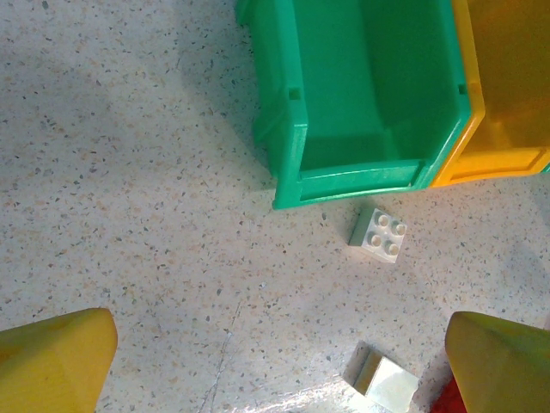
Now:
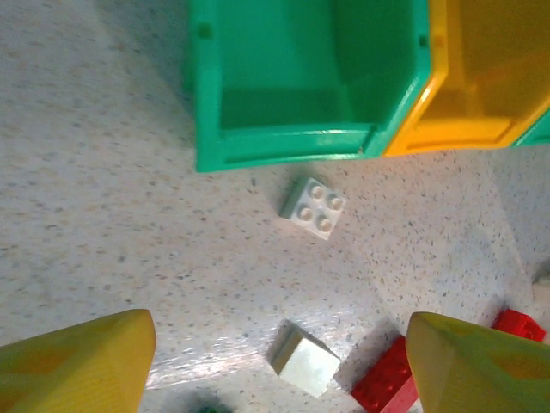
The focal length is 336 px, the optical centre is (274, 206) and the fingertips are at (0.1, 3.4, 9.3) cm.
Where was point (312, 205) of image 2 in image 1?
[379, 232]
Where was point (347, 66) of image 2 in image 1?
[388, 114]
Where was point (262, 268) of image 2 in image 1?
[337, 293]
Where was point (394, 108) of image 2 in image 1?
[441, 145]
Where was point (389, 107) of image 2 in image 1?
[436, 144]
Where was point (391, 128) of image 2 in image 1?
[437, 162]
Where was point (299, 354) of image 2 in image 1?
[380, 374]
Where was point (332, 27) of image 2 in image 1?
[370, 82]
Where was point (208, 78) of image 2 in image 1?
[297, 131]
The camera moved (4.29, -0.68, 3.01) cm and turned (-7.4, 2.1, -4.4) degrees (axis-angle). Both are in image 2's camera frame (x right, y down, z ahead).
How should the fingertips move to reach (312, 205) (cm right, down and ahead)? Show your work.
In image 1: (379, 232)
Lens distortion: small
Without the rotation = (379, 232) rotated by (7.4, -2.1, 4.4) degrees = (365, 196)
Shift in x = 365 - 312 = 53 px
Pixels from centre = 365 - 274 = 91 px
Depth = (focal length * move right - pixels from centre * move ahead) / shift = (336 * 4.29 - 91 * 3.01) / 53 = (1441.44 - 273.91) / 53 = 1167.53 / 53 = 22.0 cm
Right of the camera = (x - centre x) * depth / focal length = (312 - 274) * 22.0 / 336 = 2.5 cm
Down from the camera = (y - centre y) * depth / focal length = (205 - 206) * 22.0 / 336 = -0.1 cm
From the fingertips = (right, down, depth) - fingertips = (2.5, -0.1, 22.0) - (0.1, 3.4, 9.3) = (2.4, -3.5, 12.7) cm
Between the fingers? no
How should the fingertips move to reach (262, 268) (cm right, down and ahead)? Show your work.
In image 1: (337, 293)
Lens distortion: small
Without the rotation = (337, 293) rotated by (7.4, -2.1, 4.4) degrees = (318, 252)
Shift in x = 318 - 262 = 56 px
Pixels from centre = 318 - 274 = 44 px
Depth = (focal length * move right - pixels from centre * move ahead) / shift = (336 * 4.29 - 44 * 3.01) / 56 = (1441.44 - 132.44) / 56 = 1309 / 56 = 23.4 cm
Right of the camera = (x - centre x) * depth / focal length = (262 - 274) * 23.4 / 336 = -0.8 cm
Down from the camera = (y - centre y) * depth / focal length = (268 - 206) * 23.4 / 336 = 4.3 cm
From the fingertips = (right, down, depth) - fingertips = (-0.8, 4.3, 23.4) - (0.1, 3.4, 9.3) = (-0.9, 0.9, 14.1) cm
Between the fingers? no
